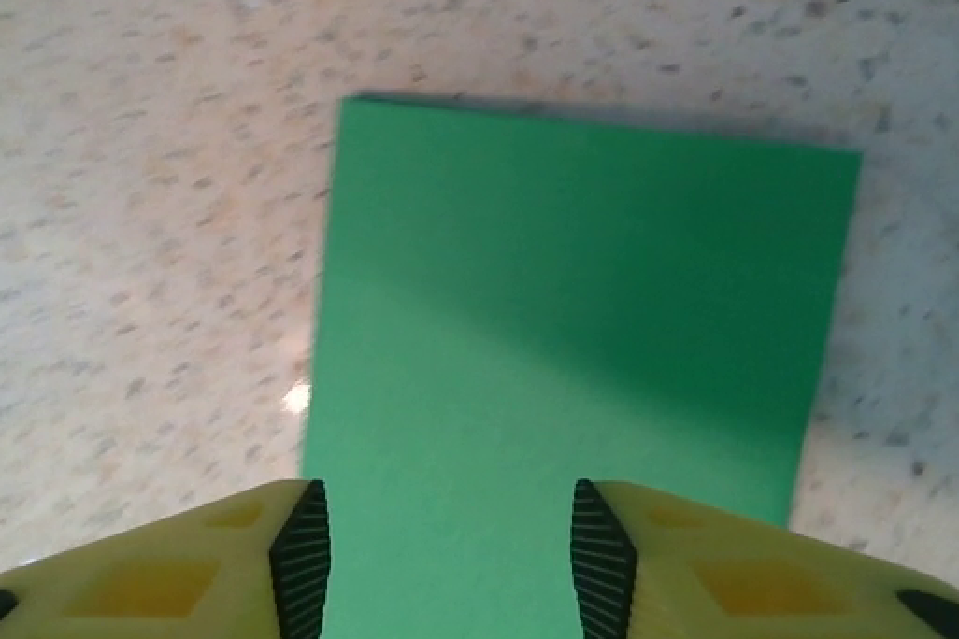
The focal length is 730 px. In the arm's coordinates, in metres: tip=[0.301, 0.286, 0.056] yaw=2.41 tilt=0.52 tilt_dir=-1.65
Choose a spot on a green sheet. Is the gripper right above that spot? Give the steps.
Green sheet: pixel (563, 301)
Going straight down, the gripper lands at: (536, 410)
Offset right in the image ≈ 0.005 m
Offset up in the image ≈ 0.022 m
Image right, in the arm's axes = (cos(yaw), sin(yaw)) = (cos(2.41), sin(2.41)) = (-0.744, 0.668)
Image up, in the arm's axes = (-sin(yaw), cos(yaw)) = (-0.668, -0.744)
Move = offset right × image right + offset up × image up = 0.005 × (-0.744, 0.668) + 0.022 × (-0.668, -0.744) = (-0.018, -0.013) m
Target = tip + move = (0.301, 0.286) + (-0.018, -0.013) = (0.283, 0.273) m
Length of the move = √((-0.018)² + (-0.013)²) = 0.022 m
Lined up (within 0.02 m)? 0.022 ≥ 0.02, so no
